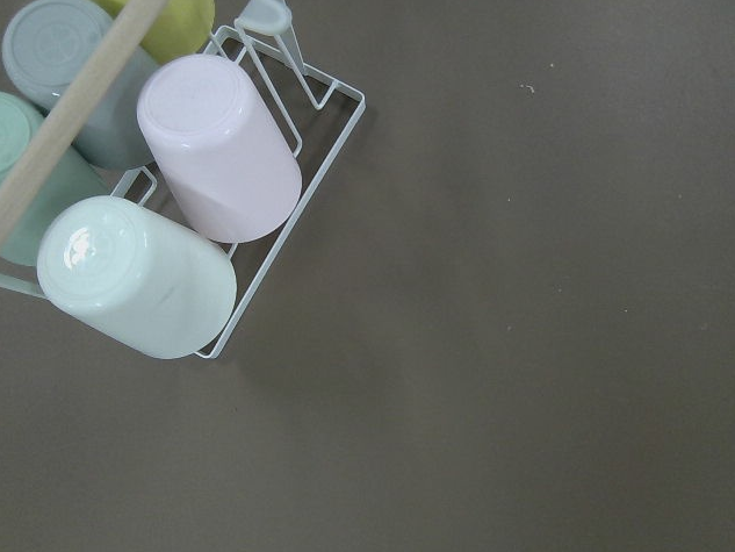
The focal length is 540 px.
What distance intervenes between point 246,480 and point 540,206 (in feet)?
0.921

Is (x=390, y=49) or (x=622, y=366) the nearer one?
(x=622, y=366)

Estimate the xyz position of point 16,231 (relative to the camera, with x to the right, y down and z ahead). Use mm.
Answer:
(-175, -22, 269)

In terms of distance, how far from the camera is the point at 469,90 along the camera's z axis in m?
0.409

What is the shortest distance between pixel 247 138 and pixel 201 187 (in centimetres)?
3.4

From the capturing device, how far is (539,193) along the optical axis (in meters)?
0.392

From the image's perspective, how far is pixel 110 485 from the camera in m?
0.367

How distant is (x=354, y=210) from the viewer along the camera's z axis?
0.395m

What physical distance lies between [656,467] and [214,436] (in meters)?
0.297

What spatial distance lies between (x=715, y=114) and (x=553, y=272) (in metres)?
0.173

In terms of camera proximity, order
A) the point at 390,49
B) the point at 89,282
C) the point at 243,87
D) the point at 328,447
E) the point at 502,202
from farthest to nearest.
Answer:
1. the point at 390,49
2. the point at 502,202
3. the point at 328,447
4. the point at 243,87
5. the point at 89,282

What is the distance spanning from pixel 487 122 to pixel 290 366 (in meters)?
0.230

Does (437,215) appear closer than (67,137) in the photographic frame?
No

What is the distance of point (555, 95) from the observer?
1.331 ft

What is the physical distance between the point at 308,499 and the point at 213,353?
0.386 ft

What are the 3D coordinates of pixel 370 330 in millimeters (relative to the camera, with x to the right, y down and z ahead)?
(2, 38, 379)

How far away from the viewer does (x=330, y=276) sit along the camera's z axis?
0.387 m

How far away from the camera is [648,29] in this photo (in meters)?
0.412

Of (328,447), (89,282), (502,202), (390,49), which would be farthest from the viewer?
(390,49)

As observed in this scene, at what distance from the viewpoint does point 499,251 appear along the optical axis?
1.265ft

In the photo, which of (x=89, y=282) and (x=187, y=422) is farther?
(x=187, y=422)

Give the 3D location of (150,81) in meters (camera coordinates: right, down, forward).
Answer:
(-0.103, -0.092, 0.255)

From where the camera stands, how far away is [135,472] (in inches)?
14.49
